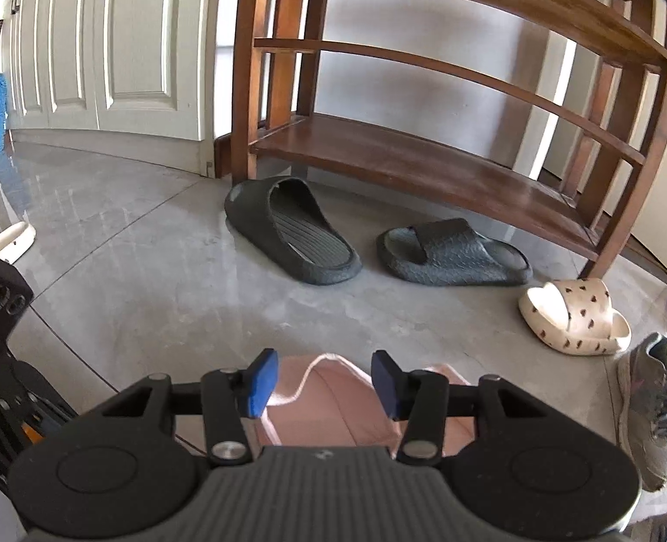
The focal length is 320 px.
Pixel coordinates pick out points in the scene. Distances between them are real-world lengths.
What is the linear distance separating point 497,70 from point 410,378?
0.77 meters

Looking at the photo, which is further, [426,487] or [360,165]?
[360,165]

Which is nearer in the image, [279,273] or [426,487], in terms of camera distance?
[426,487]

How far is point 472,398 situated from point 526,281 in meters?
0.45

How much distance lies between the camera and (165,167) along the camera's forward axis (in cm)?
62.0

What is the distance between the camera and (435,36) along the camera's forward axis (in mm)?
567

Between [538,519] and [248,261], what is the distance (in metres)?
0.41

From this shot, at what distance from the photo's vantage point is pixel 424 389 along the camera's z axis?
3.21 inches

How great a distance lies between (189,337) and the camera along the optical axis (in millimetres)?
311

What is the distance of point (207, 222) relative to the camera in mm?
474

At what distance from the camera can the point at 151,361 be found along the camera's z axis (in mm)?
279

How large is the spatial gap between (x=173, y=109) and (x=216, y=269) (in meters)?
0.36

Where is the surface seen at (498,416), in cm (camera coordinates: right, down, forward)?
(3.9, 3.4, 6.4)

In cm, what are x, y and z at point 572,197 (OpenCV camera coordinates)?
(53.9, -17.2, 57.0)

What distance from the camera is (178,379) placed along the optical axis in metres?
0.27

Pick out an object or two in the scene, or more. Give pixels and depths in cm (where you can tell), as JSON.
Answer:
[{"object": "wooden shoe rack", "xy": [418, 159], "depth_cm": 52.5}, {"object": "textured dark slide", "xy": [453, 256], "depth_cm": 39.7}, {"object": "floor", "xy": [157, 269], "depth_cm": 38.1}, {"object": "grey trainer", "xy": [648, 407]}, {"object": "cream spotted slide", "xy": [574, 320], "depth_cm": 33.5}]

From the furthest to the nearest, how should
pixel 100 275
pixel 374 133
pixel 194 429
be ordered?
1. pixel 374 133
2. pixel 100 275
3. pixel 194 429

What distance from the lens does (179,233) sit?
44.4 centimetres
